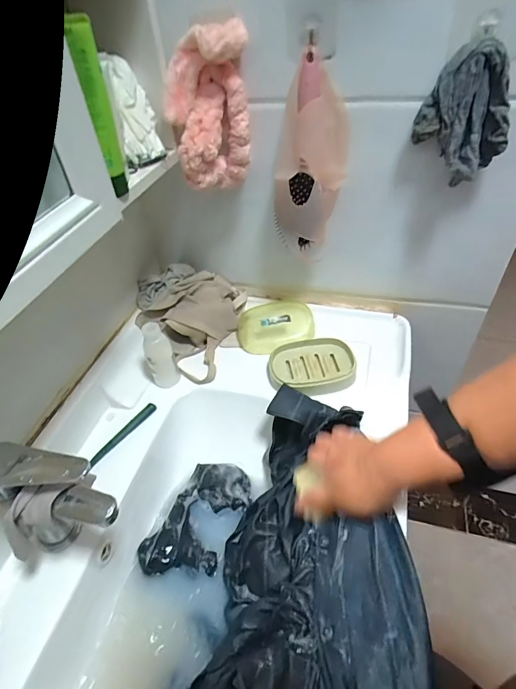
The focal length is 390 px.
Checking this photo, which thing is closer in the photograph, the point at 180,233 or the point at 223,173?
the point at 223,173

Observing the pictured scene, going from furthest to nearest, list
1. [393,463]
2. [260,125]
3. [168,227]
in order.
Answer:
[168,227], [260,125], [393,463]

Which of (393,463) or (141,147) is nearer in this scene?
(393,463)

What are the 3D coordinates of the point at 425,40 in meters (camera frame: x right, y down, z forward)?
(0.177, -0.320, 0.409)

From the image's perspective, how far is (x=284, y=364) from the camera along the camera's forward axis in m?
0.619

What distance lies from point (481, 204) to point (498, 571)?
3.415 ft

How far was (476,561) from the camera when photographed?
110.0 centimetres

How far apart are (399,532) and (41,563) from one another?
0.408m

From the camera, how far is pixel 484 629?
3.154 feet

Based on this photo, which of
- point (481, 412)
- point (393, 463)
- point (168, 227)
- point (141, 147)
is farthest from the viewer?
point (168, 227)

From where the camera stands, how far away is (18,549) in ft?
1.249

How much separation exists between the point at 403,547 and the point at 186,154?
0.517 m

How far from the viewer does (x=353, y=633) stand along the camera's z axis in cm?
37.5

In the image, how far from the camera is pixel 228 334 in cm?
68.9

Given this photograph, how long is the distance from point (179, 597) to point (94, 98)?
0.561m

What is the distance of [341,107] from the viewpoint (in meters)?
0.476

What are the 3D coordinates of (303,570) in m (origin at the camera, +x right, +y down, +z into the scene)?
(0.054, 0.265, 0.456)

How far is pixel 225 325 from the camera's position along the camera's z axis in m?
0.677

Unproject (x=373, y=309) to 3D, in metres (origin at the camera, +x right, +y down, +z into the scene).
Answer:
(0.203, -0.061, 0.681)

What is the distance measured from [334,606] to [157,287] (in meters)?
0.524

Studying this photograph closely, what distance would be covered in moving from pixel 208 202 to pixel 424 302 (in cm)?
40.6

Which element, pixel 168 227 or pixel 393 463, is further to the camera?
pixel 168 227

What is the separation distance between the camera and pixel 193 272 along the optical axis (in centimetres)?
68.0
